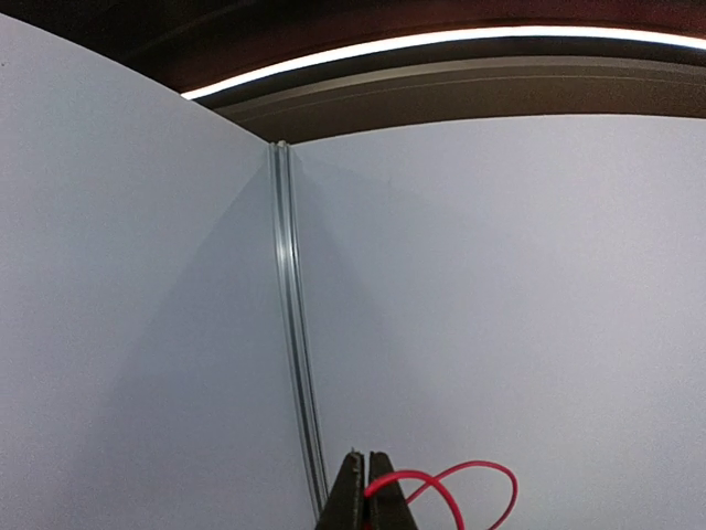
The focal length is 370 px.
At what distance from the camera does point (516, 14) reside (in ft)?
5.59

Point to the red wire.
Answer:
[481,464]

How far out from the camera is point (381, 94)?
2.72m

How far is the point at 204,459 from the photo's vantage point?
37.6 cm

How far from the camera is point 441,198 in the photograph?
1.934 feet

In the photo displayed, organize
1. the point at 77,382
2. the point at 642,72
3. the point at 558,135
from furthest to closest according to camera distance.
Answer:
1. the point at 642,72
2. the point at 558,135
3. the point at 77,382

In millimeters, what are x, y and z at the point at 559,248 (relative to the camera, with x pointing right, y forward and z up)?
(324, 549, 45)

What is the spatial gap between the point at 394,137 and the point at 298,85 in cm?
256.5

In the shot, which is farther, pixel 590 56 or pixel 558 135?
pixel 590 56

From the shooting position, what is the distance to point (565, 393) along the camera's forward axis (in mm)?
560

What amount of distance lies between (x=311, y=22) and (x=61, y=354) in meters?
2.53

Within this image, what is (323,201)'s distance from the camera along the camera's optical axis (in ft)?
2.09

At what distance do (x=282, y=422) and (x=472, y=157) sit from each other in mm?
543

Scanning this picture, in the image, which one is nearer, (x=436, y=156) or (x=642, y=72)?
(x=436, y=156)

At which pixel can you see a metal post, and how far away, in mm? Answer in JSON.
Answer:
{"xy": [290, 332], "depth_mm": 642}

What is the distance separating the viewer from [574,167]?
531 millimetres

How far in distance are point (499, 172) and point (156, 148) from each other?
498mm

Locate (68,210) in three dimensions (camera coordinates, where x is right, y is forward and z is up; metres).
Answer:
(-0.242, 0.237, 0.055)

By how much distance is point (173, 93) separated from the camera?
369 millimetres
